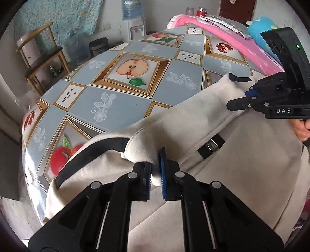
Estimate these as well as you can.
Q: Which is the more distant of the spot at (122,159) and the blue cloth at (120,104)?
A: The blue cloth at (120,104), I'd say.
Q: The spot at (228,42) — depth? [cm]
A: Roughly 31.8 centimeters from the viewpoint.
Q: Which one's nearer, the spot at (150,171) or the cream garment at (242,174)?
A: That would be the spot at (150,171).
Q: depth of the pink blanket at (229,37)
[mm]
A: Looks like 320 millimeters.
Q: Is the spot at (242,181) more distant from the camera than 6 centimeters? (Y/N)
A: Y
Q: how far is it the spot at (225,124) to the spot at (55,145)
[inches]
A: Around 10.3 inches, point to point.
